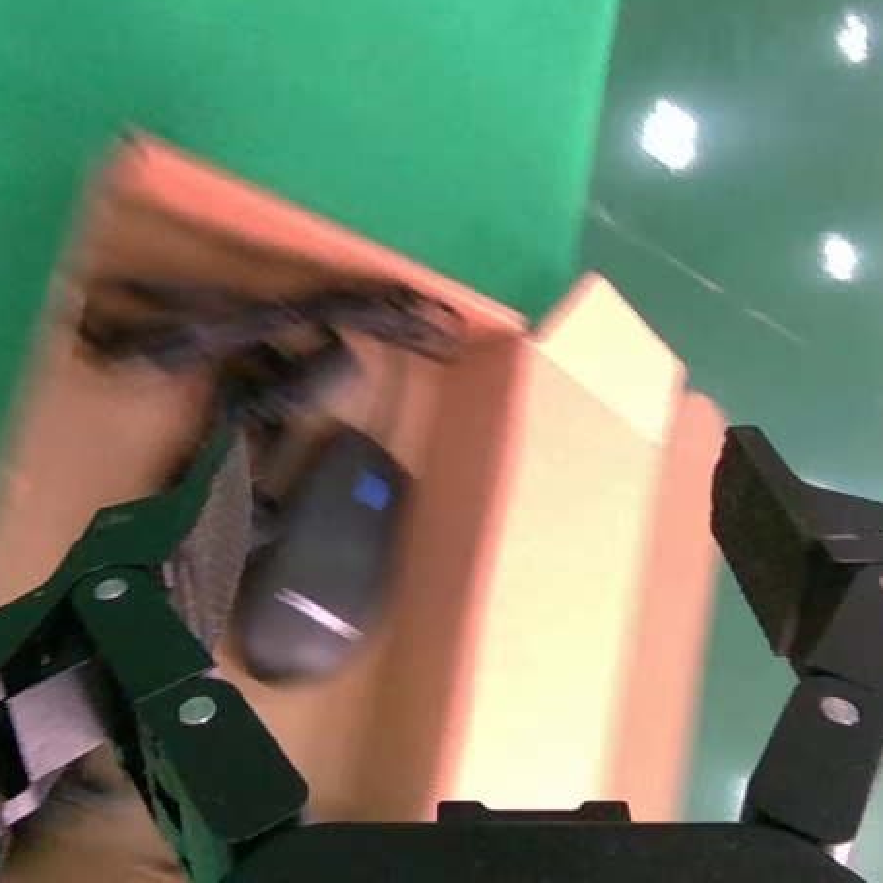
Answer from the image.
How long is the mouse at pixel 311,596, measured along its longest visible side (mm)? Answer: Probably 110 mm.
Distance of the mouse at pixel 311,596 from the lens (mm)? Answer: Roughly 350 mm.
